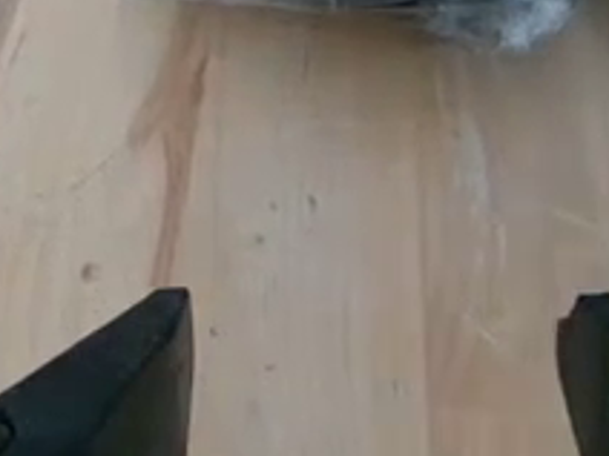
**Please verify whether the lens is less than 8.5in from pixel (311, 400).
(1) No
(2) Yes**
2

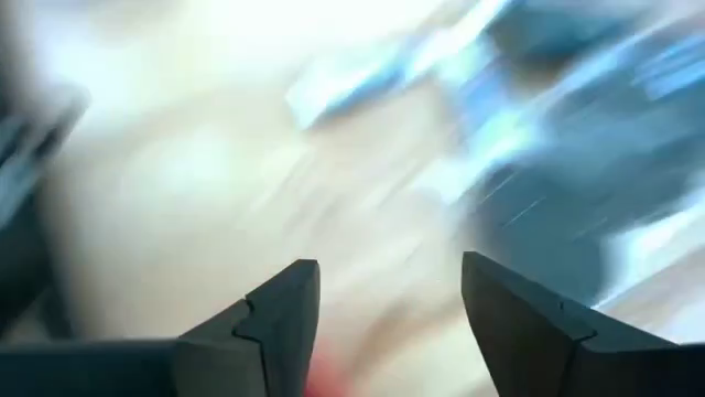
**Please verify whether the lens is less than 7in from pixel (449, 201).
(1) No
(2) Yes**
1

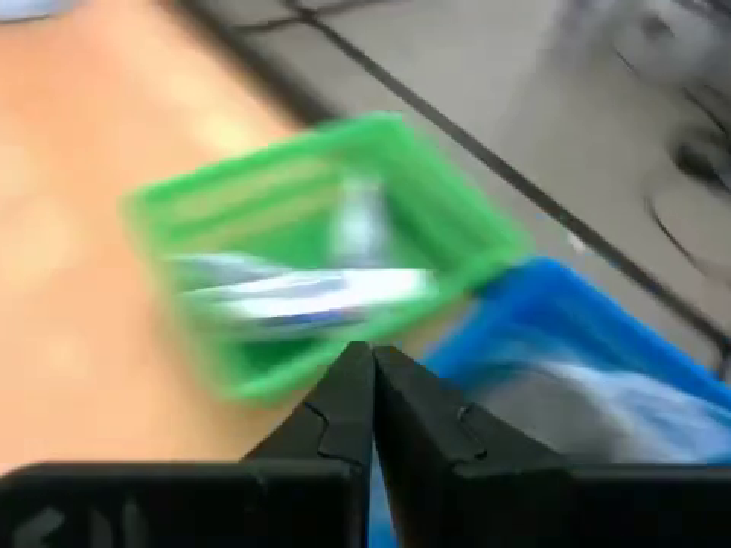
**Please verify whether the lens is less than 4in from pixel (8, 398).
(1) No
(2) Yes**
1

